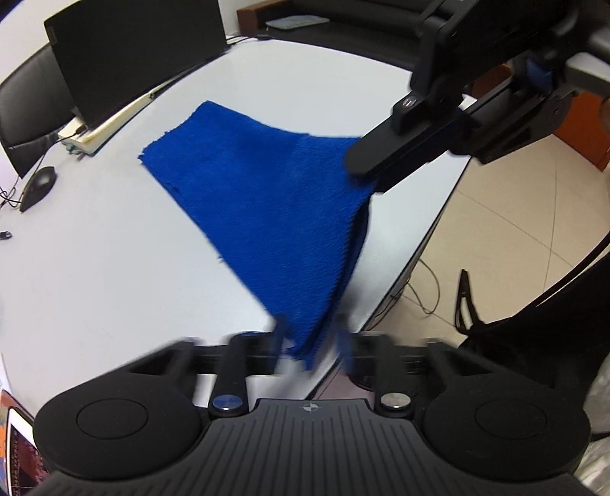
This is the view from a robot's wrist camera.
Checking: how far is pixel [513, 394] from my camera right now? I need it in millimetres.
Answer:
~55 mm.
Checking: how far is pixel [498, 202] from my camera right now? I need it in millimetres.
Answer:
~1178 mm.
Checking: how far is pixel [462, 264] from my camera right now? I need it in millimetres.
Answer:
~1033 mm.
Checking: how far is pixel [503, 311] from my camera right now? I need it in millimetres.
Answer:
~932 mm.
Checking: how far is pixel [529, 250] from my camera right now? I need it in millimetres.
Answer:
~1046 mm.
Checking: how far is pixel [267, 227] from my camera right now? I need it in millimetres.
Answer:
~235 mm.
